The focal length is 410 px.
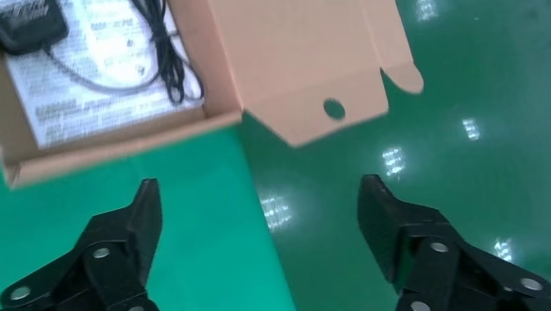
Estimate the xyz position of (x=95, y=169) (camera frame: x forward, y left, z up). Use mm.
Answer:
(302, 138, -10)

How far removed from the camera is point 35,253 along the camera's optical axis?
0.264 metres

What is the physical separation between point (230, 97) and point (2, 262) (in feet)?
0.688

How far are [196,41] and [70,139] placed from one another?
0.137 meters

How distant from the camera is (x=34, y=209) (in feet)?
0.885

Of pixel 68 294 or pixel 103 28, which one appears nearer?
pixel 68 294

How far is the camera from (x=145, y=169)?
0.327m

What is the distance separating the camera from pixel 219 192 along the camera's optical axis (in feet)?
1.204

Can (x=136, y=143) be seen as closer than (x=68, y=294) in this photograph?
No

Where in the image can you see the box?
[106, 148]

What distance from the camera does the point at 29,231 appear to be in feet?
0.868

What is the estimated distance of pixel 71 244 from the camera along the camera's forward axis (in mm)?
280

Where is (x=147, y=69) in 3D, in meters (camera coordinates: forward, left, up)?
(0.343, 0.109, 0.073)

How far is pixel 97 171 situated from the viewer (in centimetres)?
30.3

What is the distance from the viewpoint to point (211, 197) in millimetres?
361

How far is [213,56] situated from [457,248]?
281 mm

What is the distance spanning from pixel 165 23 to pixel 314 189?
0.220 metres
